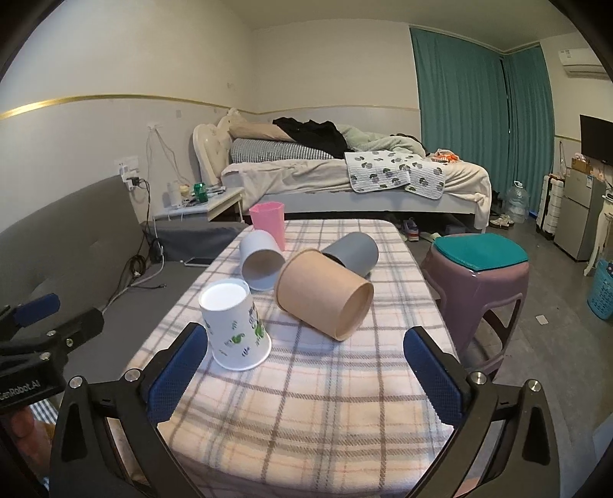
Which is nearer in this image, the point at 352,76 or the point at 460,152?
the point at 352,76

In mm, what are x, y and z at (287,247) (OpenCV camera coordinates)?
(-40, -20, 492)

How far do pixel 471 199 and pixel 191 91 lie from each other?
215.5 centimetres

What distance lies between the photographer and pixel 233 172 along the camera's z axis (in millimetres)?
1513

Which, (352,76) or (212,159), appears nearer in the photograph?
(212,159)

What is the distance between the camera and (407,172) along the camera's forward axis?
130.2cm

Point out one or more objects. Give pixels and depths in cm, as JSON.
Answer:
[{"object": "plaid-covered table", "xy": [307, 391], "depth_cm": 20.1}, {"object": "pink cup", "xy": [268, 222], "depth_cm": 43.4}, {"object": "grey cup", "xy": [354, 253], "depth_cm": 32.0}, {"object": "pale blue cup", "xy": [263, 264], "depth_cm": 36.2}, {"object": "tan cup", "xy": [326, 293], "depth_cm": 23.4}, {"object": "purple stool", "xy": [479, 276], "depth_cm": 42.0}]

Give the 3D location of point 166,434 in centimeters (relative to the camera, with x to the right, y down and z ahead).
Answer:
(-13.2, 16.8, 14.5)

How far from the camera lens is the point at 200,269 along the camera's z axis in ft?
2.760

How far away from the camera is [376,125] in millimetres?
2481

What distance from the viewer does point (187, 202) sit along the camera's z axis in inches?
45.56

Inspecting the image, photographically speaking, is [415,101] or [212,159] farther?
[415,101]

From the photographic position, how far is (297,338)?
26.6 cm

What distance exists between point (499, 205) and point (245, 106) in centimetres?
333.9

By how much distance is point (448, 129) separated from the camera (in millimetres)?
2348

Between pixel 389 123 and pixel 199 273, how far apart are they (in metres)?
2.753

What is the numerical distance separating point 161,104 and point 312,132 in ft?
3.576

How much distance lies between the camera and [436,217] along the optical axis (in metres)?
1.742
